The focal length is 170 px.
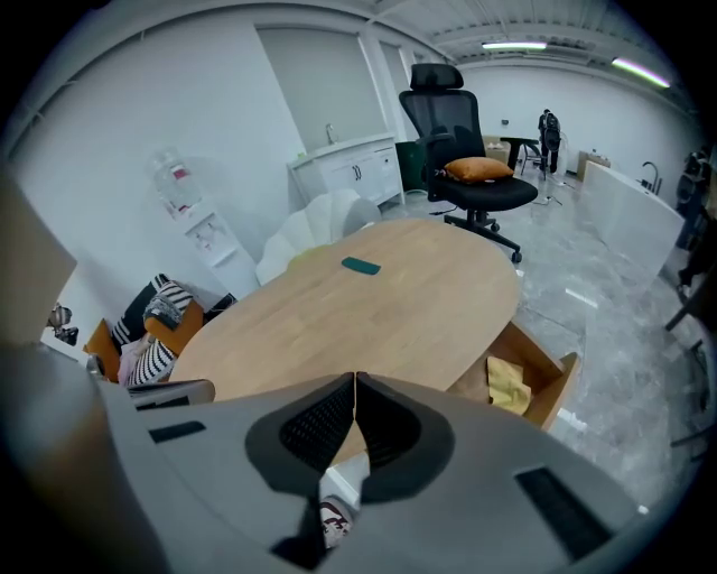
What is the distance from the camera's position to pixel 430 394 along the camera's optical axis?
0.08 m

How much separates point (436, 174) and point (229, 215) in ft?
5.12

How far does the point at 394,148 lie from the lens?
56.21 inches

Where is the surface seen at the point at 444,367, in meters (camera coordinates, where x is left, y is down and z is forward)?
(-0.119, 0.103, 0.206)

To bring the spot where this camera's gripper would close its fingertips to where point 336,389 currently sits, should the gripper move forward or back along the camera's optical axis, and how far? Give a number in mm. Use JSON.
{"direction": "back", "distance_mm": 18}

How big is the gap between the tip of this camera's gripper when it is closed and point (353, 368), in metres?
0.15

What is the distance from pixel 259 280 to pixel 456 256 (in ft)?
3.58

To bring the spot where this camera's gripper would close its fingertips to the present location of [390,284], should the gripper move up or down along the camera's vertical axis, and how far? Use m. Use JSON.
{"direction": "up", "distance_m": 0.069}

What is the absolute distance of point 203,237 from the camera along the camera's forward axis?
866 mm

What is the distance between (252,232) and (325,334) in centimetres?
147.5

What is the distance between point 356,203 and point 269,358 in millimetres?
930

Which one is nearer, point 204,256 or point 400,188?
point 204,256

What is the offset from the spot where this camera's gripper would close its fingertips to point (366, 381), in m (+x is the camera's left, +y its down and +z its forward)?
(-0.013, 0.001, -0.011)

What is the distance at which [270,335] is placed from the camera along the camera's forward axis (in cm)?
33.7

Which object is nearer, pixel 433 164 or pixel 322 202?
pixel 433 164

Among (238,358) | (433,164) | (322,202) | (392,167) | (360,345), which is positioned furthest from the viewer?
(392,167)

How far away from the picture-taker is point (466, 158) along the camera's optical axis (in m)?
0.66

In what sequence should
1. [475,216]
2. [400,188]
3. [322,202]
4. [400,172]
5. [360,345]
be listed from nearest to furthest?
[360,345] < [475,216] < [322,202] < [400,188] < [400,172]

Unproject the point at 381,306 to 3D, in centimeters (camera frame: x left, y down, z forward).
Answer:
(-4.6, 2.8, 31.2)

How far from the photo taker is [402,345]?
0.810 ft

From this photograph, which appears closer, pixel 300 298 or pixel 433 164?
pixel 300 298

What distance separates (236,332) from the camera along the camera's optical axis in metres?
0.38

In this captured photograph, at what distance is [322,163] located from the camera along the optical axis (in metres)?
1.06

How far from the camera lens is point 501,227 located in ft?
3.49

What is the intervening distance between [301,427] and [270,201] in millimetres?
1709

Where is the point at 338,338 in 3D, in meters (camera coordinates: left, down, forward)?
(0.031, 0.081, 0.289)

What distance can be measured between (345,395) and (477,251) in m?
0.41
